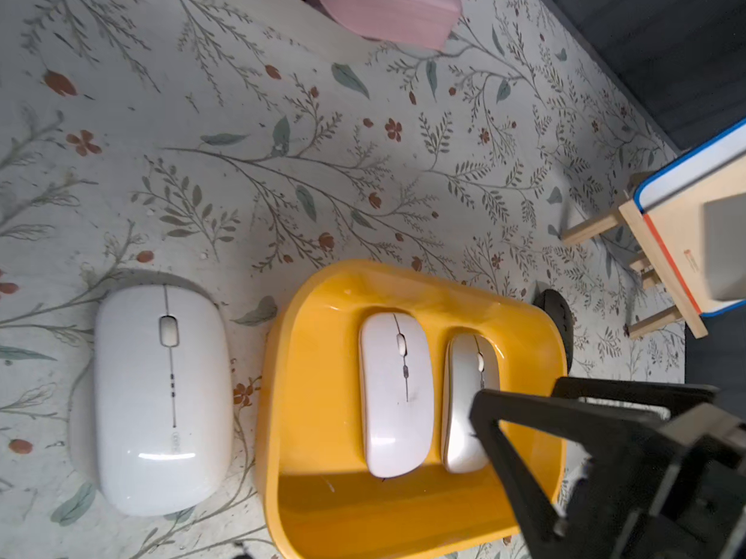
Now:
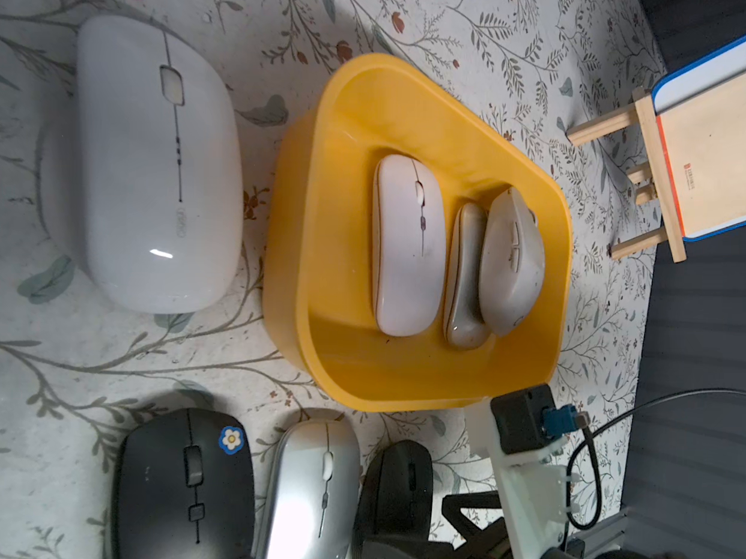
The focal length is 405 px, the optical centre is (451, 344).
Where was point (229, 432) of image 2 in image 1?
out of view
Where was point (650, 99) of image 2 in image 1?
[634, 202]
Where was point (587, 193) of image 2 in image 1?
[592, 284]
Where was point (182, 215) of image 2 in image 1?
[176, 438]
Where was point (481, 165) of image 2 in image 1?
[458, 310]
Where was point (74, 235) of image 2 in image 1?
[95, 464]
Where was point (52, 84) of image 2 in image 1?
[81, 347]
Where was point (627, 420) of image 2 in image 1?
hidden
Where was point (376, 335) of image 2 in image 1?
[367, 482]
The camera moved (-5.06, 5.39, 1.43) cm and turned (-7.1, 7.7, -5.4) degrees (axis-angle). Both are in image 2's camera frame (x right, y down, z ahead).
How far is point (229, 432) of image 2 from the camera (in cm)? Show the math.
Same point in image 1: out of view, so can't triangulate
Depth ≈ 19.8 cm
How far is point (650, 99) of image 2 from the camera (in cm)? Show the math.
Same point in image 1: (634, 202)
Lens distortion: small, but non-square pixels can throw off triangulation
Depth ≈ 38.5 cm
